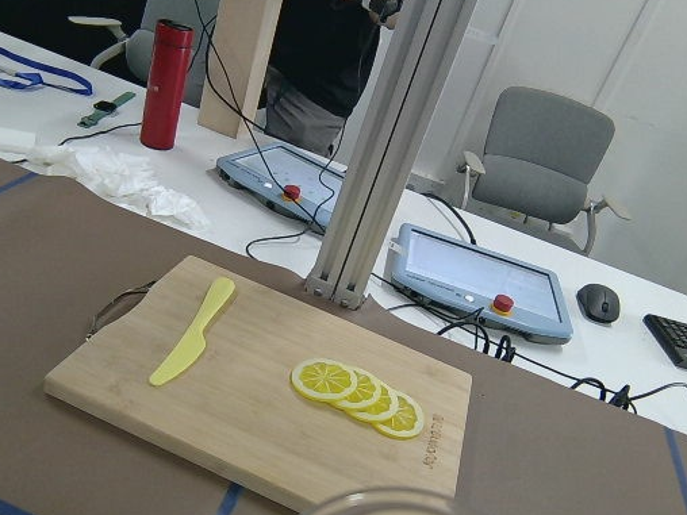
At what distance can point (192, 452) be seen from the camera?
46.1 cm

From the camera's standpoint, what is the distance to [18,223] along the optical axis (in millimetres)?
660

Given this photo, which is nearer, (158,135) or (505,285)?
(505,285)

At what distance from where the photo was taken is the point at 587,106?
2.259 m

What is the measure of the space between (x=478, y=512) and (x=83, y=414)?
32.6 centimetres

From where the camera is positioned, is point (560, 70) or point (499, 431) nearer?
point (499, 431)

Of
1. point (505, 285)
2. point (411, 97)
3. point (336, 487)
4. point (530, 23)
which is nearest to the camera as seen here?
point (336, 487)

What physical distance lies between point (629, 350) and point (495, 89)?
159.6cm

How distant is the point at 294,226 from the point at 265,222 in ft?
0.162

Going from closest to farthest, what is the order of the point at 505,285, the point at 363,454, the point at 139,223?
the point at 363,454 < the point at 139,223 < the point at 505,285

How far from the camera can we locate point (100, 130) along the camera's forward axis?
117.2 centimetres

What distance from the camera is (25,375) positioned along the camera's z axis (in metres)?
0.490

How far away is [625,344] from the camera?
3.496ft

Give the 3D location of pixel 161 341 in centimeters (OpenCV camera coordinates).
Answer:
(-16.0, 7.4, 54.5)

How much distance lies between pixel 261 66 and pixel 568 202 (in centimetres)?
139.8

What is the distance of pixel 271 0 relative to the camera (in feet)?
4.029

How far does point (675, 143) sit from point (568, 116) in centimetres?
47.9

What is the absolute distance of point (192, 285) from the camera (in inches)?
24.74

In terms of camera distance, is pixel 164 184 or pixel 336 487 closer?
pixel 336 487

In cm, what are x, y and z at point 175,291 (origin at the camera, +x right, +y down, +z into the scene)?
(-16.6, 3.3, 61.1)

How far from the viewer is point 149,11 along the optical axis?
230.5 cm

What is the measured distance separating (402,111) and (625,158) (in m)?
2.123

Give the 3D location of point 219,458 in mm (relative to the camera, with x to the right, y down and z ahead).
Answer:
(-92, 150, 458)
